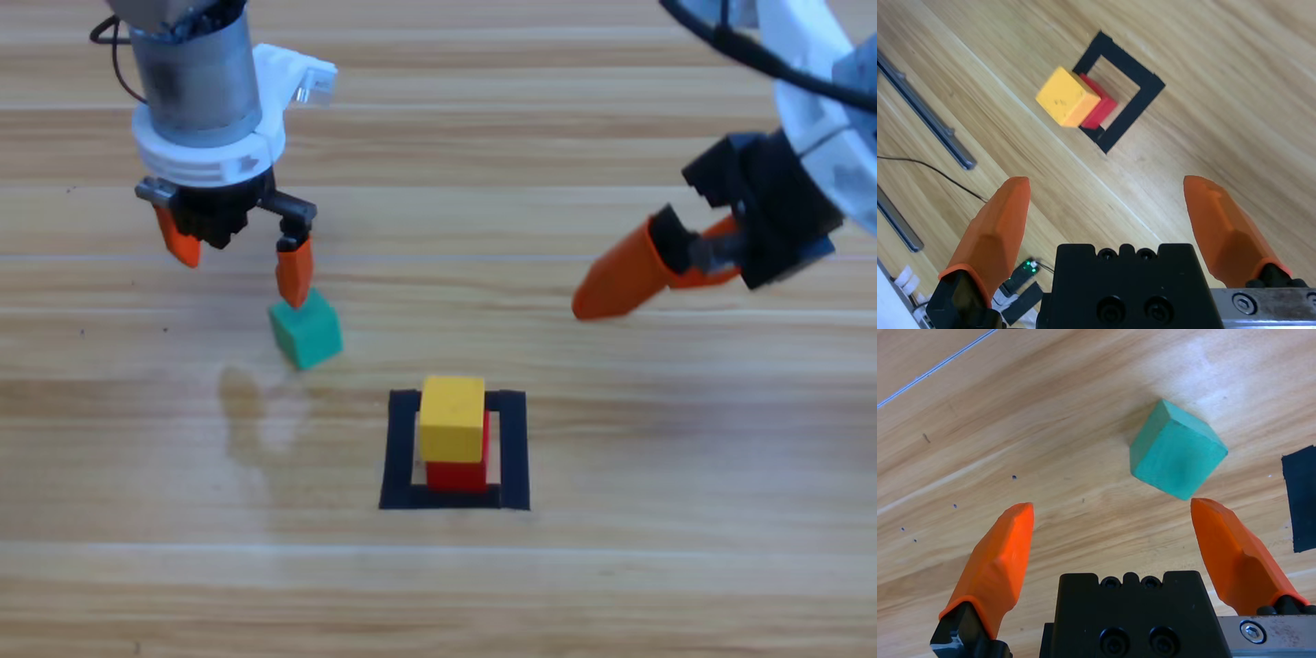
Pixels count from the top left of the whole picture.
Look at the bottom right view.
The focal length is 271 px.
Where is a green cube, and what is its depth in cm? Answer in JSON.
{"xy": [1177, 450], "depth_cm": 14.9}
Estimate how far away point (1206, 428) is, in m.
0.167
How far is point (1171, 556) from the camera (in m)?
0.251
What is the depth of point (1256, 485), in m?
0.203
